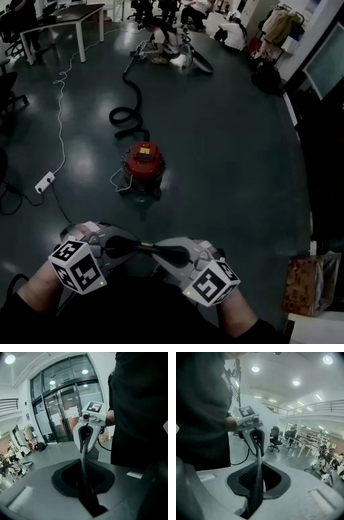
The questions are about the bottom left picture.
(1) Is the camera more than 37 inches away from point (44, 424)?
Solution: Yes
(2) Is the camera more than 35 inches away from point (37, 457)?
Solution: Yes
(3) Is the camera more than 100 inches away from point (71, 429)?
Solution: No
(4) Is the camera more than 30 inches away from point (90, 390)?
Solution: Yes
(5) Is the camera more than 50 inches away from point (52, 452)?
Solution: Yes
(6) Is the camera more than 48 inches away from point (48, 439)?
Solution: Yes
